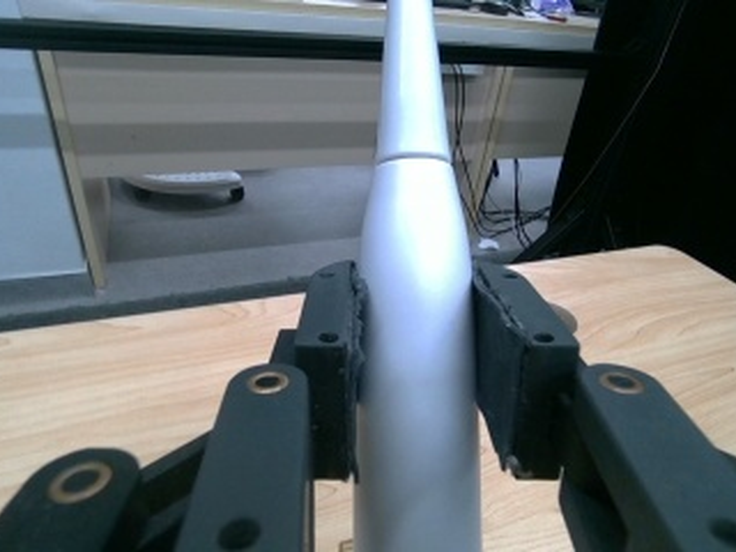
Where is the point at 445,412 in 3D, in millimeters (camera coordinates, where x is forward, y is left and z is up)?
(91, -14, -25)

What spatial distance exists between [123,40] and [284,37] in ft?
0.870

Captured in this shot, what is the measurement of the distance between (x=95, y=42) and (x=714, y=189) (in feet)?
4.245

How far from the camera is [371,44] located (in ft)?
3.129

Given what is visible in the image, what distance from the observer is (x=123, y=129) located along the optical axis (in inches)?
44.70

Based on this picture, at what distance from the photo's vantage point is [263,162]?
4.296 ft

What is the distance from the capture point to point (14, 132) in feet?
3.381

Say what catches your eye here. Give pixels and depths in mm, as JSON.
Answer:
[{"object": "handle", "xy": [415, 346], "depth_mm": 93}]

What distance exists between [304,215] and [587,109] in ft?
3.084

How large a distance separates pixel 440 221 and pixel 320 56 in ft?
3.022

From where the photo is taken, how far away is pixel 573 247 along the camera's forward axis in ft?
4.683

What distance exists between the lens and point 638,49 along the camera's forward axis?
1.136 m

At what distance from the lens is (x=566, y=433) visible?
0.075 m

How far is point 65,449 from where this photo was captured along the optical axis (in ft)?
0.924

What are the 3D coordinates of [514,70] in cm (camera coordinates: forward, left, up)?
(143.8, -42.0, 59.3)

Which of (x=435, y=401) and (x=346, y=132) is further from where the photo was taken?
(x=346, y=132)

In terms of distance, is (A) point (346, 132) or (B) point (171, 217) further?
(B) point (171, 217)
